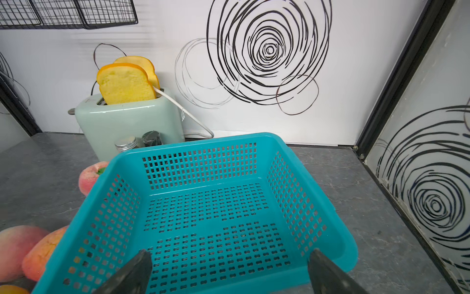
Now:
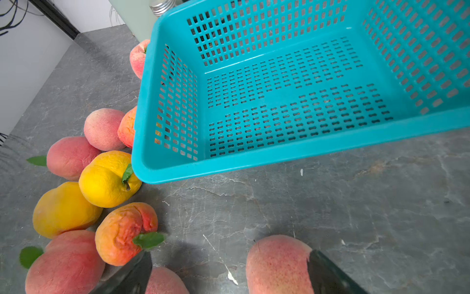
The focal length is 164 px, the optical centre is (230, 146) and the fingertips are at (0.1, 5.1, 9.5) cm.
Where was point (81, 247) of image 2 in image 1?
out of view
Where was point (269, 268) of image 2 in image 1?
out of view
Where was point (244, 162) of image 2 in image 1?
out of view
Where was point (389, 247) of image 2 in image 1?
out of view
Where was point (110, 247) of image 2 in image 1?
out of view
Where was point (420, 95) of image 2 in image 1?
[298, 240]
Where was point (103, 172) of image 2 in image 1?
out of view
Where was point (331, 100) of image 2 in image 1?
[246, 234]
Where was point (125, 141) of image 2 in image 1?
[27, 272]
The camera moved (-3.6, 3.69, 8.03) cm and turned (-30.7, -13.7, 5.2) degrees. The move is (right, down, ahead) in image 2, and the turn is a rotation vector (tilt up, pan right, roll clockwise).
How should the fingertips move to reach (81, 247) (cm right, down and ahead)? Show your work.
In image 1: out of view, so can't triangulate
Depth by eye ≈ 20.9 cm
Right of the camera ≈ -19.0 cm
Down from the camera ≈ 12.1 cm
From the fingertips = (right, down, depth) − fingertips = (-19.0, 12.1, 20.9) − (0.1, 5.1, 9.5) = (-19.1, 7.0, 11.4) cm
If I closed now, would that point be between the fingertips? no
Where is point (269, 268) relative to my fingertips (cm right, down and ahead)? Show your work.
In image 1: out of view, so can't triangulate
Depth by eye ≈ 14.0 cm
Right of the camera ≈ 3.4 cm
Down from the camera ≈ 9.7 cm
From the fingertips = (right, down, depth) − fingertips = (3.4, 9.7, 14.0) − (0.1, 5.1, 9.5) = (3.3, 4.6, 4.5) cm
If I closed now, would that point be between the fingertips? no
